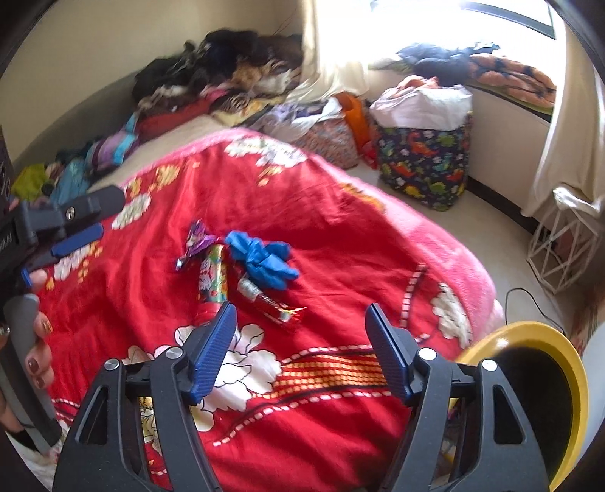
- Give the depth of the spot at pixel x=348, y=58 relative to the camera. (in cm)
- about 119.3 cm
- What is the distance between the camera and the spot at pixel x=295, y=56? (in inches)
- about 51.4 in
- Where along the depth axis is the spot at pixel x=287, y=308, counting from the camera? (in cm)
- about 21.4 cm
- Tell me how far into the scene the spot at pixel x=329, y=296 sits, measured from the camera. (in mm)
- about 229 mm
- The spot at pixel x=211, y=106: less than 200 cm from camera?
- yes
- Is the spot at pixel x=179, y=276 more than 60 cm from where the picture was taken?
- no
